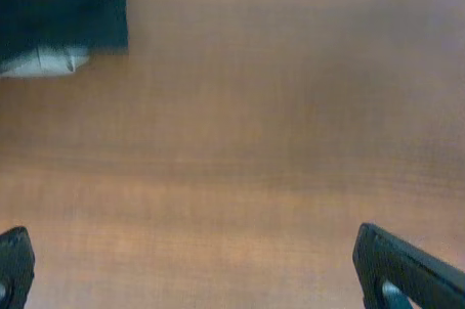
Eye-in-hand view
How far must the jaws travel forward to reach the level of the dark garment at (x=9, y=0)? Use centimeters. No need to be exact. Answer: 37
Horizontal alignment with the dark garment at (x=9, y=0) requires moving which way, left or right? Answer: left
